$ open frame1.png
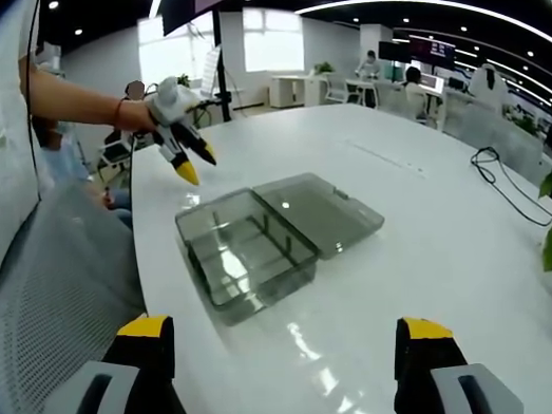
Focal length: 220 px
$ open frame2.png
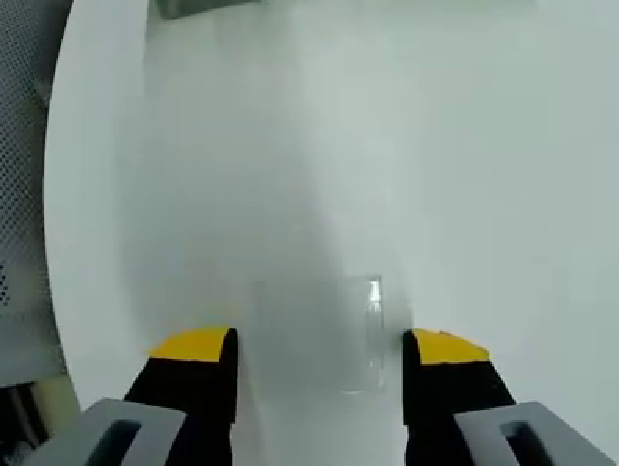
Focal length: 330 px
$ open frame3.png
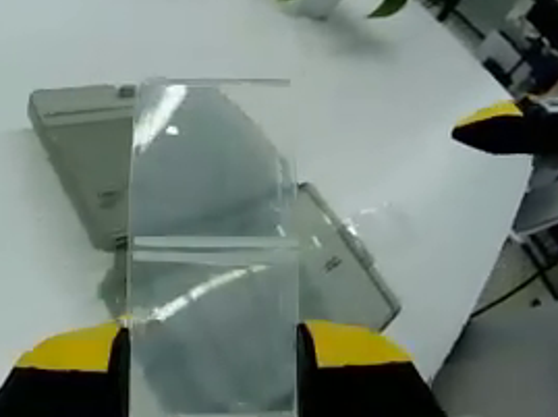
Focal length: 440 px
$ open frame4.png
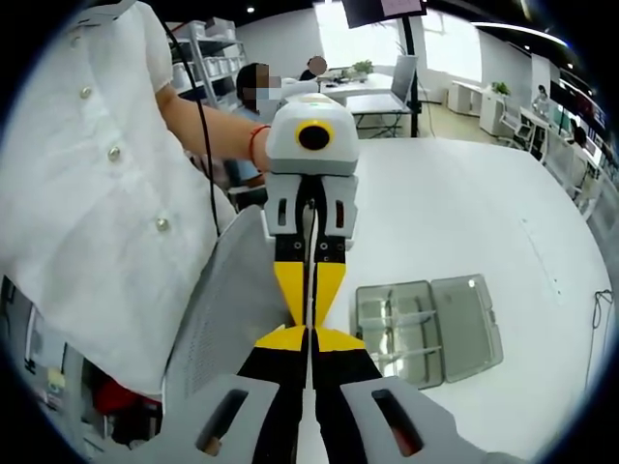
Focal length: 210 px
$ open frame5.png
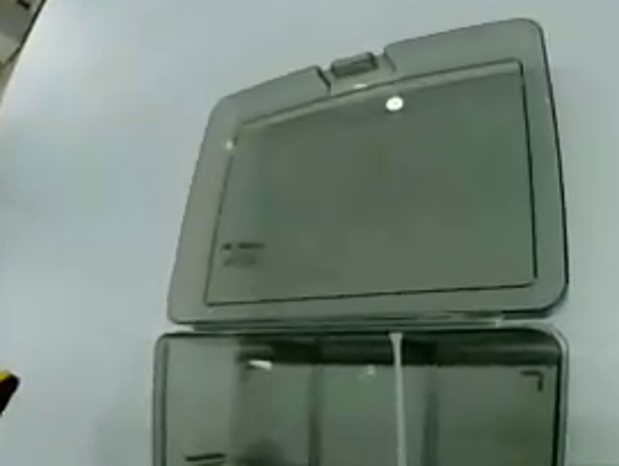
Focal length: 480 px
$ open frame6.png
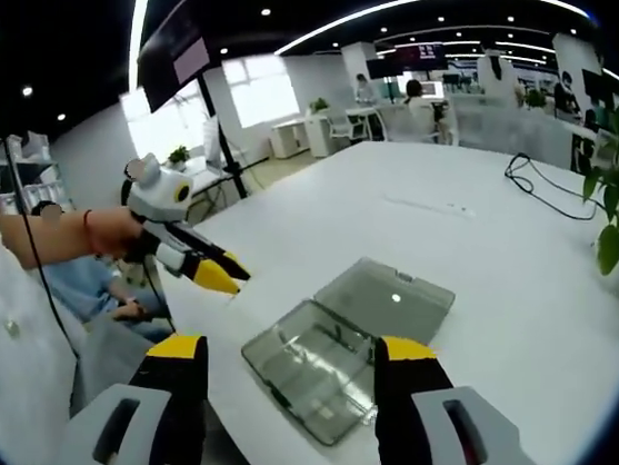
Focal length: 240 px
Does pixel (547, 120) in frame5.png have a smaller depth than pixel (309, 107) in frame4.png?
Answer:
No.
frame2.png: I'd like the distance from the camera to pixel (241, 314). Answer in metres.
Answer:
0.126
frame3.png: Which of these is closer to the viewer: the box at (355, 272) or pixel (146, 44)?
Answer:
box at (355, 272)
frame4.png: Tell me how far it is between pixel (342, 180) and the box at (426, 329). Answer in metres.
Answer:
0.253
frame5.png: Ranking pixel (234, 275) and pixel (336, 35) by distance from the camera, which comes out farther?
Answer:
pixel (336, 35)
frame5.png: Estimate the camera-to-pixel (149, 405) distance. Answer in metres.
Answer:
0.259
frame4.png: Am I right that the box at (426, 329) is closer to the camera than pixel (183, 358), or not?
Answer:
No.
